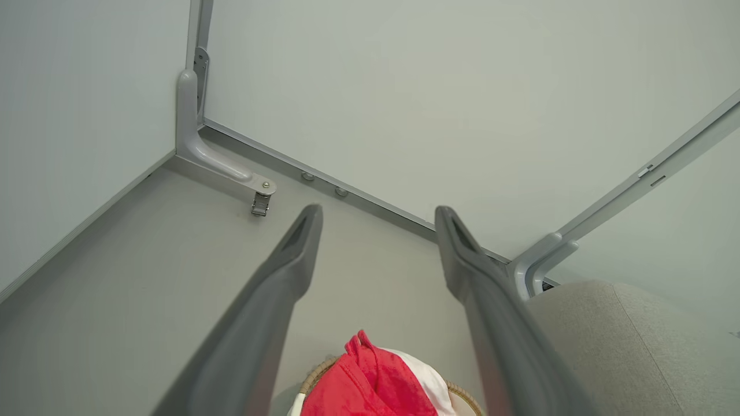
Next: depth of point [225, 120] minus depth of point [144, 149]. 7.3 in
Next: depth of point [205, 224] minus depth of point [93, 74]. 10.3 in
Next: depth of point [568, 179] minus depth of point [617, 402]. 10.4 in
Camera-to-point [374, 249] range? 28.1 in
